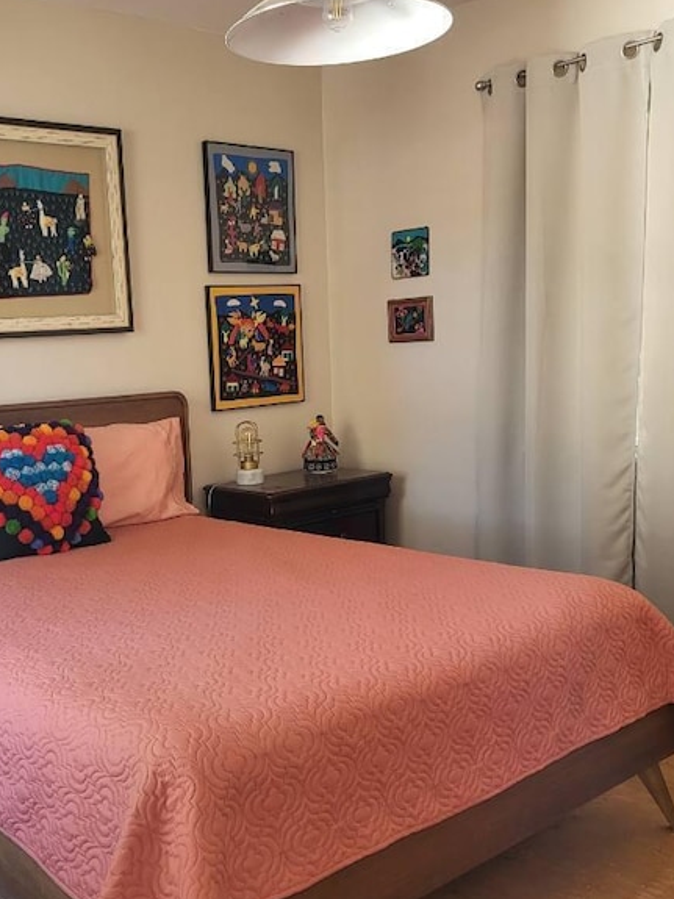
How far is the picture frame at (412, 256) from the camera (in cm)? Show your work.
Endpoints: (410, 228), (410, 279)
Real span ≈ 21.4 cm
Span in pixels = 279 - 228 = 51 px
Focal length ≈ 970 px
Distance from the camera = focal length × real span / span in pixels = 970 × 21.4 / 51 = 407.0 cm
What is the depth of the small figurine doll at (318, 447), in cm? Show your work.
Endpoints: (320, 414), (315, 473)
Real span ≈ 25.3 cm
Span in pixels = √((320 - 315)² + (473 - 414)²) = 59 px
Distance from the camera = focal length × real span / span in pixels = 970 × 25.3 / 59 = 415.9 cm
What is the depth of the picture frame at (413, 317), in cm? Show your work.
Endpoints: (410, 298), (410, 343)
Real span ≈ 19.3 cm
Span in pixels = 343 - 298 = 45 px
Distance from the camera = focal length × real span / span in pixels = 970 × 19.3 / 45 = 416.0 cm
